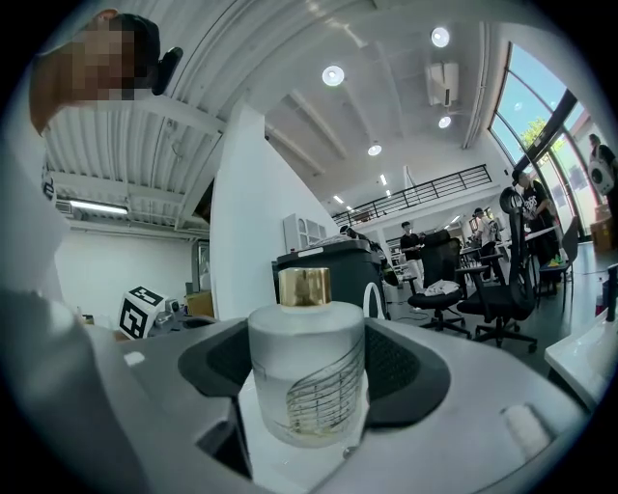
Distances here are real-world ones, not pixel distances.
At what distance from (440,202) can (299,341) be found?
18.378ft

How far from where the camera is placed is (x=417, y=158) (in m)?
3.824

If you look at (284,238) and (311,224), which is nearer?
(284,238)

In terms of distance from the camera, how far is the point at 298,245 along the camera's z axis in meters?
1.876

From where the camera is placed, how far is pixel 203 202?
191.5cm

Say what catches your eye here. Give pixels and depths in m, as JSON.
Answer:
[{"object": "frosted bottle", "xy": [307, 371], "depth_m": 0.059}]

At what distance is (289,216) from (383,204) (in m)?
4.609

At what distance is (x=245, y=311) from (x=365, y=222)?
5.318m

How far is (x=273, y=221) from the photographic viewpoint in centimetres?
190.4

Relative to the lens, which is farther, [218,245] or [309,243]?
[309,243]

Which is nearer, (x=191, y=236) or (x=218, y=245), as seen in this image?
(x=218, y=245)

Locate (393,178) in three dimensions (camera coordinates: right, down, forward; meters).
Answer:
(3.339, -2.712, 4.948)

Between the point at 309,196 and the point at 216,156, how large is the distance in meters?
1.948

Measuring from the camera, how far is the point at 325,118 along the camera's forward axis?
3.542 metres

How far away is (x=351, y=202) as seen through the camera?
6291 millimetres

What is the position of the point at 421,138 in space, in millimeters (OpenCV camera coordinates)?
(3849, -3705, 3518)

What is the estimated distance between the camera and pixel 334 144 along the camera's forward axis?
14.512ft

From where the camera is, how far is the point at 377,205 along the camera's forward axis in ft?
18.282
